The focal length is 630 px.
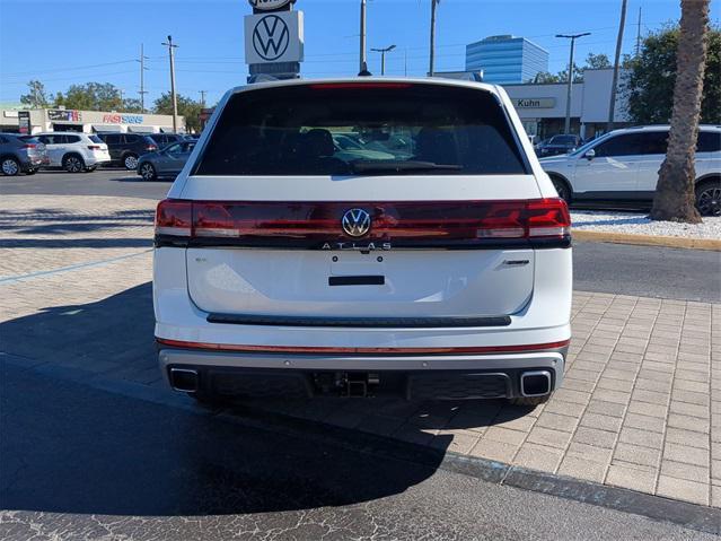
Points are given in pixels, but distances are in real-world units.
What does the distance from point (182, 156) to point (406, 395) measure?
24217 millimetres

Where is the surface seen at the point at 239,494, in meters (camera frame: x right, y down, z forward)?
(-0.60, 1.12, 3.17)

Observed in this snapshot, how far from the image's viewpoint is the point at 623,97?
132 feet

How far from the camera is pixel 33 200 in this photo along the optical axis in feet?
56.2

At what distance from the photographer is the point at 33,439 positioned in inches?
147

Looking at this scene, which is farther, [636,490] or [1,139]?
[1,139]

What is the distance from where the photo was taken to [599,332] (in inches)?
222

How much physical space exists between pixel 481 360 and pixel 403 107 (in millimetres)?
1432

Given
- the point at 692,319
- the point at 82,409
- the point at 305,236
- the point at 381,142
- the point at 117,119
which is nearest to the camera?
the point at 305,236

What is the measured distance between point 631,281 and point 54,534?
6.84 m

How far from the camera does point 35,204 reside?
52.6 feet

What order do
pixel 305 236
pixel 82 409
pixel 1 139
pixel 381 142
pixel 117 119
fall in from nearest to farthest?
pixel 305 236
pixel 381 142
pixel 82 409
pixel 1 139
pixel 117 119

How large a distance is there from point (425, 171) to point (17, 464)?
2692 millimetres

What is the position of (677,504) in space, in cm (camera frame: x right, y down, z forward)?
(151, 111, 302)

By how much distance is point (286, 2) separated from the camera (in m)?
8.32

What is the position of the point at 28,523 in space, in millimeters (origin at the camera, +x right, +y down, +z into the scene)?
(-1536, 1170, 2930)

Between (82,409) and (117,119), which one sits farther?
(117,119)

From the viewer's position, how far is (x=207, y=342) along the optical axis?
2925 mm

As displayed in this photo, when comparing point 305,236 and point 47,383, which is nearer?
point 305,236

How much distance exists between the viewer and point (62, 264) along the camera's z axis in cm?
871

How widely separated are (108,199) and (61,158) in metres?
14.8

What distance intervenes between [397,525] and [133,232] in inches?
388

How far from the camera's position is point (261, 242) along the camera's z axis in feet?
9.46
